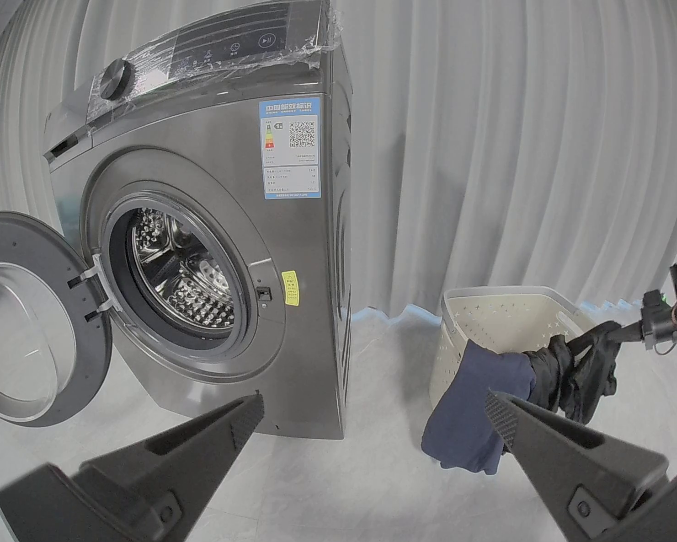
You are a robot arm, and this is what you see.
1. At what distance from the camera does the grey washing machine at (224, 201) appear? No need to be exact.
11 inches
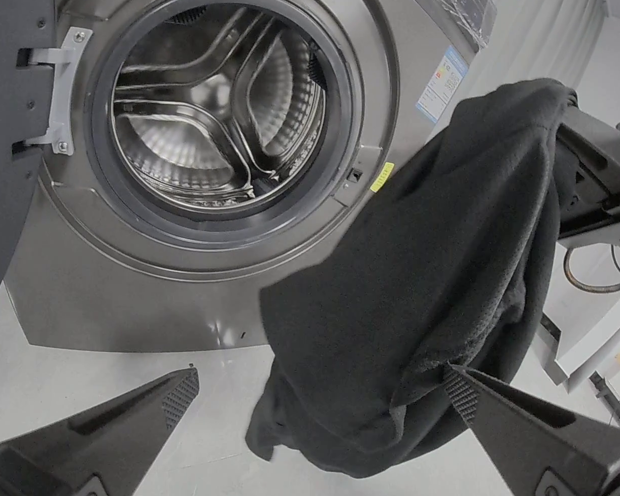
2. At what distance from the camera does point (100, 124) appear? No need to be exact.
8 inches
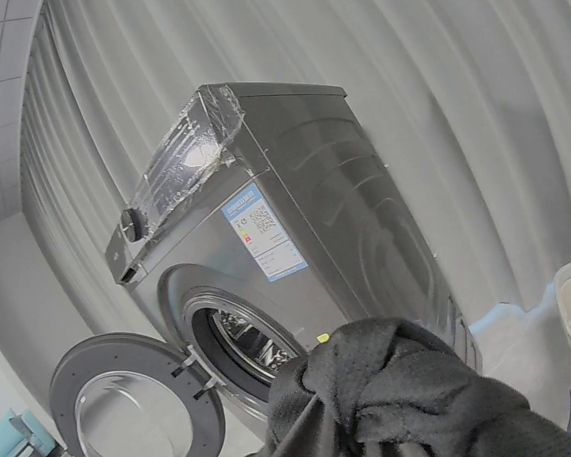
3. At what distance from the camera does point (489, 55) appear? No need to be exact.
20 inches
